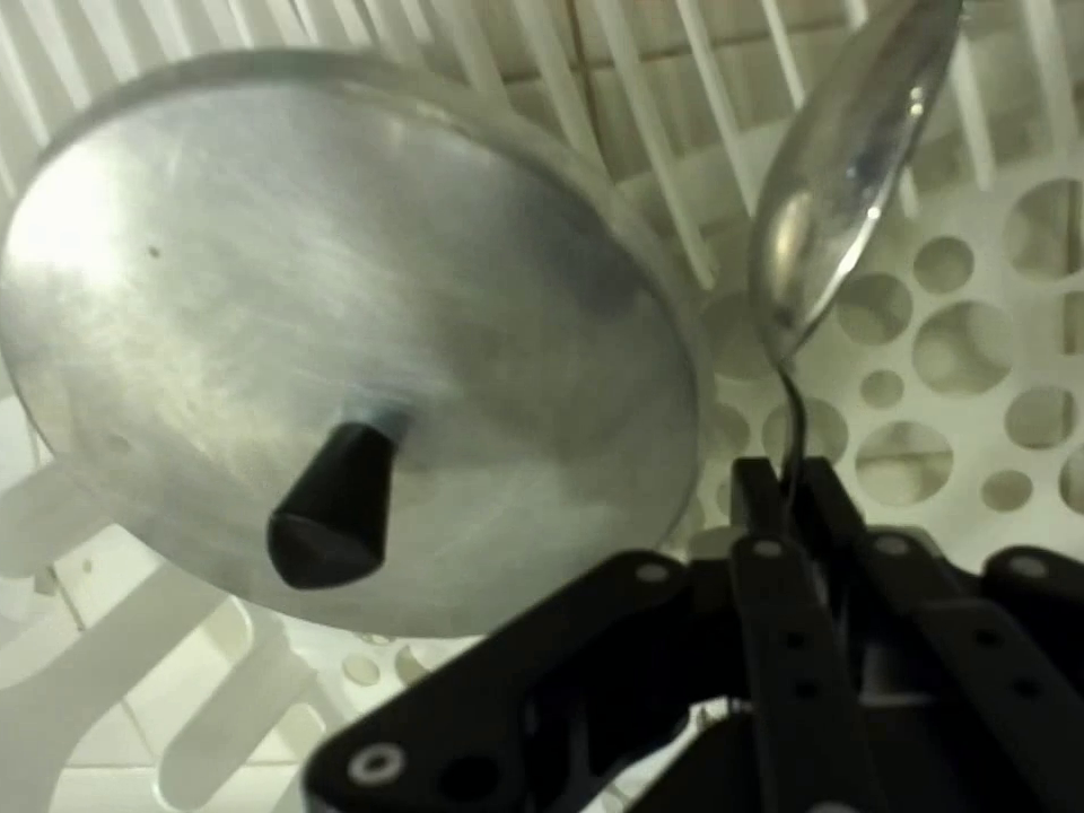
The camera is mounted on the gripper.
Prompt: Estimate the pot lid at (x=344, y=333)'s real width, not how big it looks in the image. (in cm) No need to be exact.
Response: approx. 15 cm

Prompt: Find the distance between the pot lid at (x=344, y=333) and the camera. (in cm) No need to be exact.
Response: approx. 17 cm

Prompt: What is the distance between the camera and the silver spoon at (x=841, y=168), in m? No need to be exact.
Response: approx. 0.14 m

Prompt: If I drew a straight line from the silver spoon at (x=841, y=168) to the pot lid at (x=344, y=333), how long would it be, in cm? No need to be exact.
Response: approx. 10 cm

